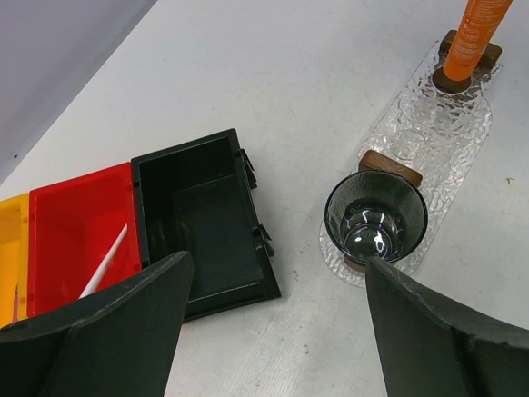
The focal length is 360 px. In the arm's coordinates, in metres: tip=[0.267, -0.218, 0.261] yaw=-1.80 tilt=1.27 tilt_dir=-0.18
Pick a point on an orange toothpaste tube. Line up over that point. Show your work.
Orange toothpaste tube: at (484, 15)
Spot straight below the gripper: (319, 324)
Offset right in the picture ≈ 0.152 m
Offset up in the picture ≈ 0.230 m
Picture right, in the arm's axes = (cos(yaw), sin(yaw)) = (cos(-1.80), sin(-1.80)) = (-0.227, -0.974)
Picture up, in the arm's axes = (-sin(yaw), cos(yaw)) = (0.974, -0.227)
Move = offset right × picture right + offset up × picture up = 0.152 × (-0.227, -0.974) + 0.230 × (0.974, -0.227) = (0.190, -0.200) m
New position = tip + move = (0.267, -0.218) + (0.190, -0.200) = (0.457, -0.418) m
Length of the move = √(0.190² + (-0.200)²) = 0.276 m
Lined up already (within 0.02 m)? 0.276 ≥ 0.02, so no
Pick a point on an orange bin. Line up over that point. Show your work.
Orange bin: at (14, 208)
Spot straight below the gripper: (319, 324)
Offset right in the picture ≈ -0.334 m
Offset up in the picture ≈ 0.117 m
Picture right, in the arm's axes = (cos(yaw), sin(yaw)) = (cos(-1.80), sin(-1.80)) = (-0.227, -0.974)
Picture up, in the arm's axes = (-sin(yaw), cos(yaw)) = (0.974, -0.227)
Move = offset right × picture right + offset up × picture up = -0.334 × (-0.227, -0.974) + 0.117 × (0.974, -0.227) = (0.190, 0.299) m
New position = tip + move = (0.267, -0.218) + (0.190, 0.299) = (0.457, 0.081) m
Length of the move = √(0.190² + 0.299²) = 0.354 m
Lined up already (within 0.02 m)? 0.354 ≥ 0.02, so no
